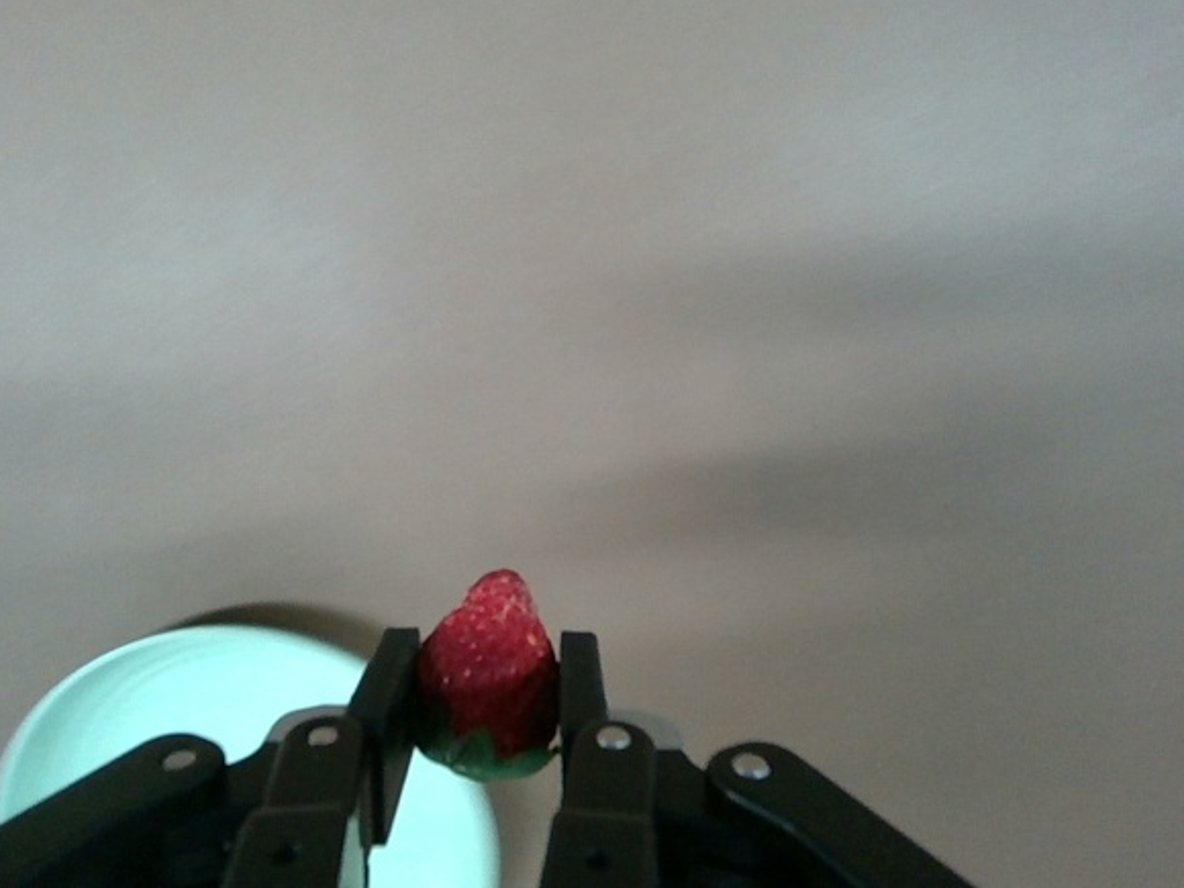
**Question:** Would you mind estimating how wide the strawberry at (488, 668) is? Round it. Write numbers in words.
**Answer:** Three centimetres.

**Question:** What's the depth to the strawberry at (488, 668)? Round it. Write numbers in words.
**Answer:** Fourteen centimetres.

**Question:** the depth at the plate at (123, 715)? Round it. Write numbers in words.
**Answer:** Thirty-two centimetres.

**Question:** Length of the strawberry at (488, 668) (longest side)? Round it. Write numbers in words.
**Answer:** Four centimetres.

